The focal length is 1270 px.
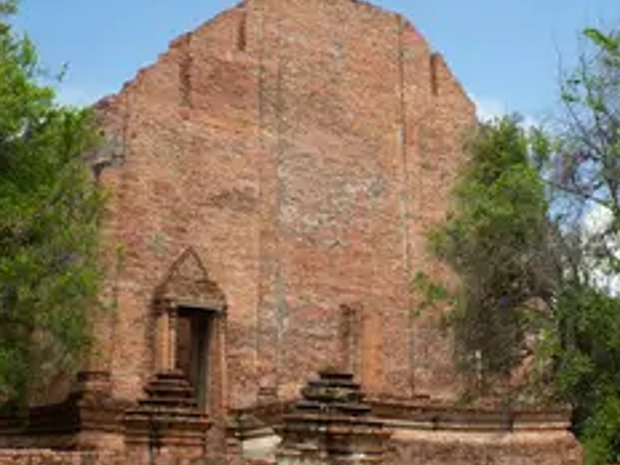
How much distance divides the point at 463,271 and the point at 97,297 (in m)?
6.87

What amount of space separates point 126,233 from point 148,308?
1.53m

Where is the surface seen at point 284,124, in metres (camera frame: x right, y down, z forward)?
(-0.56, -2.41, 28.12)

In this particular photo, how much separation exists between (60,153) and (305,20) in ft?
28.6

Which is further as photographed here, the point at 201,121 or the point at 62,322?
the point at 201,121

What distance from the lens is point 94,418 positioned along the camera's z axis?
908 inches

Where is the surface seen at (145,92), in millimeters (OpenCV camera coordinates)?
(-3369, -2894, 26185)

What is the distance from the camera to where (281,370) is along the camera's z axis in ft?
88.0

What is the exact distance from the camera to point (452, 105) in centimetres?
3098

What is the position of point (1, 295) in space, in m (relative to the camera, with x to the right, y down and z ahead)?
(-4.98, 1.00, 20.91)

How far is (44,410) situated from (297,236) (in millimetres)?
6743

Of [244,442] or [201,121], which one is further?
[201,121]

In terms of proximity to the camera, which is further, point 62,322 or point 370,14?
point 370,14

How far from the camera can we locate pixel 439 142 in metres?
30.4

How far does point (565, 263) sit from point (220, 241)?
894cm

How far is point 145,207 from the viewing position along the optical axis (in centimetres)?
2563

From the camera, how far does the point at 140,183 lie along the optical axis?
25640 mm

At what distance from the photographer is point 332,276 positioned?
2799 cm

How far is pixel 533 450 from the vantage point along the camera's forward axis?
2091 centimetres

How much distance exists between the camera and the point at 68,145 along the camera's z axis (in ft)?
72.9

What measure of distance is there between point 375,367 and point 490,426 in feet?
18.6
